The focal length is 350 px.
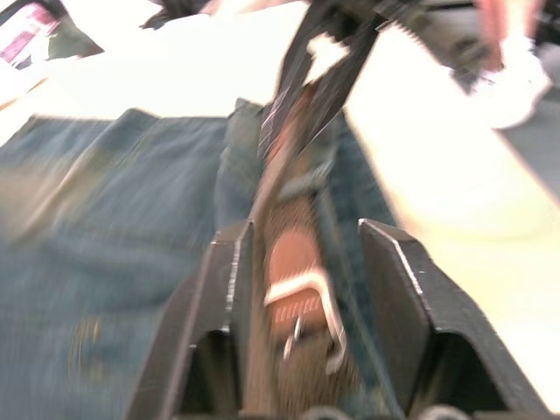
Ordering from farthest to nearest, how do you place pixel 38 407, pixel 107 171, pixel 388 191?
pixel 107 171 → pixel 388 191 → pixel 38 407

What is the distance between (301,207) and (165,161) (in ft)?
0.55

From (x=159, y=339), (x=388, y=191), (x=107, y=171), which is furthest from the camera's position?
(x=107, y=171)

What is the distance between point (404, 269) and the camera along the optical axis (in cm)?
7.1

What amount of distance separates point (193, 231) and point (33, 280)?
0.361 feet

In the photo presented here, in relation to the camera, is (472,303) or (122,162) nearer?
(472,303)

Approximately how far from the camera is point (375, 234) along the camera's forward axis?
0.283ft

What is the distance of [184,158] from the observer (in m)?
0.31

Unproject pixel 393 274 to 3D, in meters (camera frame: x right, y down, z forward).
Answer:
(0.024, 0.014, 0.074)

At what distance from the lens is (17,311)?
213 millimetres

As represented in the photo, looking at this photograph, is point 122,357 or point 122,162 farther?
point 122,162

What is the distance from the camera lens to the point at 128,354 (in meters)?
0.19

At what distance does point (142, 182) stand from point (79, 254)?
8.0 cm

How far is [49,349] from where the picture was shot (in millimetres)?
196

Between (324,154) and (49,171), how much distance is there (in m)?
0.27

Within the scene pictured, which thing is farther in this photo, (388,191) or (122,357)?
(388,191)

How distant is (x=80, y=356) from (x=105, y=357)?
0.01 meters

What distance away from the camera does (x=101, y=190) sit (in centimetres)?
29.5

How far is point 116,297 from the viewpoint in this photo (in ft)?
0.70

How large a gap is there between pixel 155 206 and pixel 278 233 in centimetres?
12.9

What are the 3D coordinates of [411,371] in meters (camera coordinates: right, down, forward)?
(0.026, 0.032, 0.067)

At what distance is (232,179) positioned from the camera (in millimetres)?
269

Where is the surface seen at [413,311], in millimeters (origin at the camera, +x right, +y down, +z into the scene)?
(25, 19, 65)
